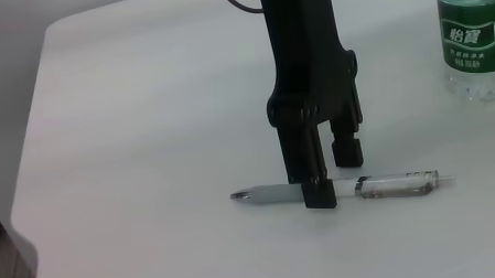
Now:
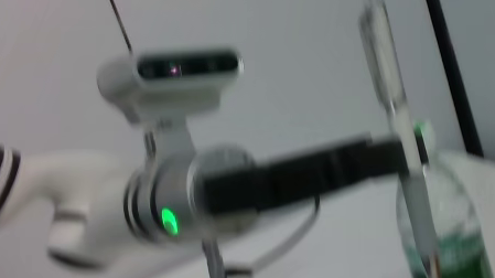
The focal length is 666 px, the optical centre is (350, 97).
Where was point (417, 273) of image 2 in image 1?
[443, 3]
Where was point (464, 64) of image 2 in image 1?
out of view
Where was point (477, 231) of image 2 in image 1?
out of view
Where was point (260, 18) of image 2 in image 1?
out of view
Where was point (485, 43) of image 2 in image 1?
out of view
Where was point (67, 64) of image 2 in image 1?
out of view
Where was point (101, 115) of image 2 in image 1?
out of view
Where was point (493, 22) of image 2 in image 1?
out of view
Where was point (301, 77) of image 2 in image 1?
out of view
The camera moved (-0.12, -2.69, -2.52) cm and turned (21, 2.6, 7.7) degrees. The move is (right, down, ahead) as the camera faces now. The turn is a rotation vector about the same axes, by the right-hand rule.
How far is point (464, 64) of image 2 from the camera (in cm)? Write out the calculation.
Same point in image 1: out of view, so can't triangulate
Estimated depth ≈ 94.7 cm
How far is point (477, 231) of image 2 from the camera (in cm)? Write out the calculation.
Same point in image 1: out of view, so can't triangulate
Estimated depth ≈ 48.3 cm
